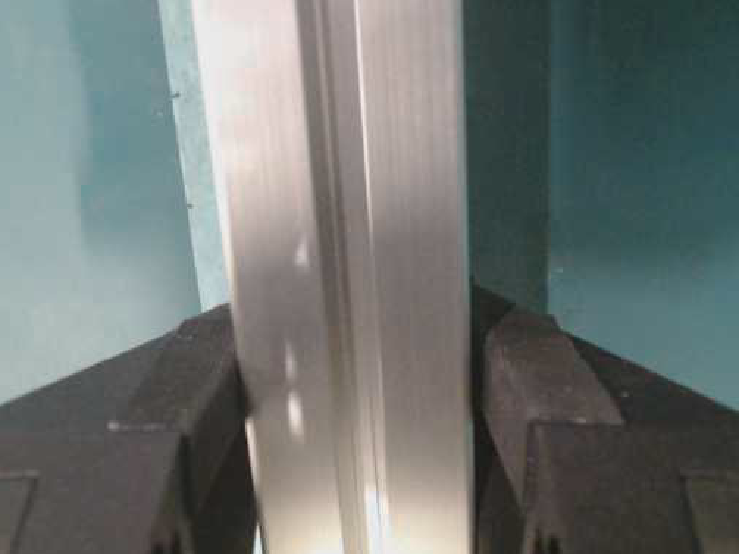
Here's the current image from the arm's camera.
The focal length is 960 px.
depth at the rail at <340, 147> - 0.110 meters
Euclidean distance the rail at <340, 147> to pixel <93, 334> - 0.087 meters
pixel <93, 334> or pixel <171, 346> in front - Pixel <171, 346>
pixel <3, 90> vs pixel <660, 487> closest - Pixel <660, 487>
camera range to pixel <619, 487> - 0.078 meters
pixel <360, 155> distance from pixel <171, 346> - 0.032 meters
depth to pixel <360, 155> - 0.110 meters
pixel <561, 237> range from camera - 0.177 meters
